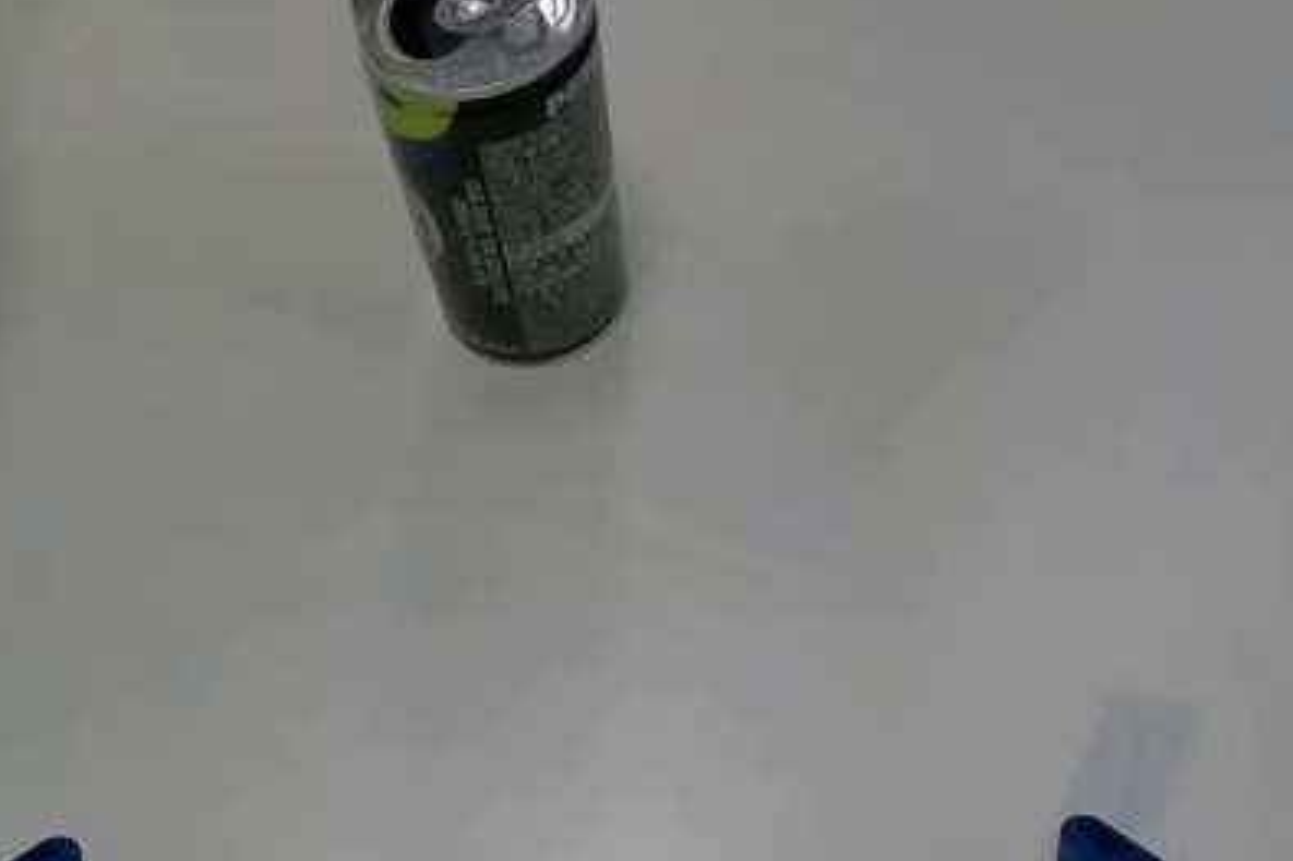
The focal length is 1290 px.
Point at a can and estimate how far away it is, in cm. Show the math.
Position in the image: (482, 73)
Edges: (396, 164), (603, 113)
Span in pixels = sqrt((603 - 396)**2 + (164 - 113)**2) = 213 px
True span ~ 4.7 cm
Distance from the camera = focal length * true span / span in pixels = 1290 * 4.7 / 213 = 28.5 cm
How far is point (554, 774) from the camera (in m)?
0.30
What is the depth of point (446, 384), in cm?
35.3
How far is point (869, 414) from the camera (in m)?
0.34
